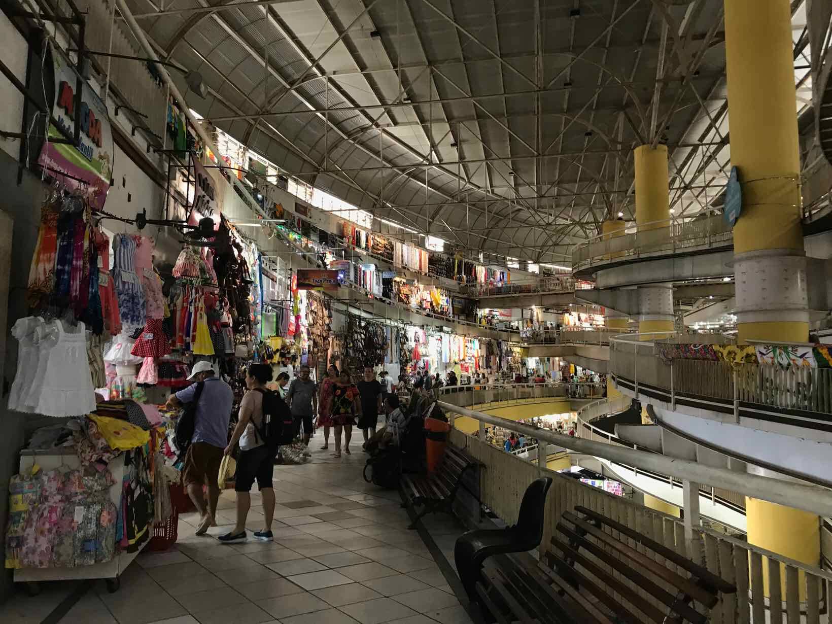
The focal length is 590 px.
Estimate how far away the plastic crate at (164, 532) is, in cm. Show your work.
Edges: (175, 508), (157, 551)
Actual span ≈ 39.0 cm
Apparent span = √((175 - 157)² + (551 - 508)²) = 47 px
Distance from the camera = focal length · actual span / apparent span = 590 · 39.0 / 47 = 489.6 cm
